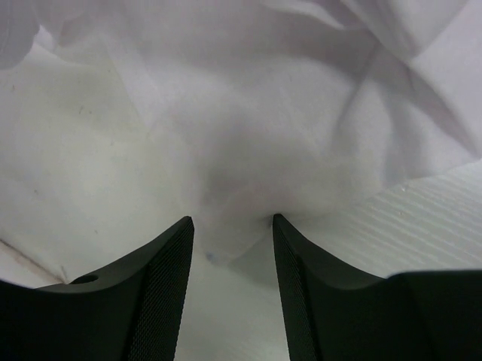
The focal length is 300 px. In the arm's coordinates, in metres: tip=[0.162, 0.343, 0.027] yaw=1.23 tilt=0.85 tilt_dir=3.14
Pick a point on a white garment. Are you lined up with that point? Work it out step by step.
White garment: pixel (294, 108)
Going straight down, the gripper lands at: (240, 217)
Gap right in the image ~ 0.029 m
Gap up in the image ~ 0.055 m
Image right, in the arm's axes = (cos(yaw), sin(yaw)) = (cos(1.23), sin(1.23)) = (0.334, 0.942)
Image up, in the arm's axes = (-sin(yaw), cos(yaw)) = (-0.942, 0.334)
Move = gap right * image right + gap up * image up = 0.029 * (0.334, 0.942) + 0.055 * (-0.942, 0.334) = (-0.042, 0.046) m
Goal = tip + move = (0.162, 0.343) + (-0.042, 0.046) = (0.120, 0.389) m
Length of the move = sqrt((-0.042)**2 + 0.046**2) = 0.062 m
Lined up (within 0.02 m)? 0.062 >= 0.02, so no
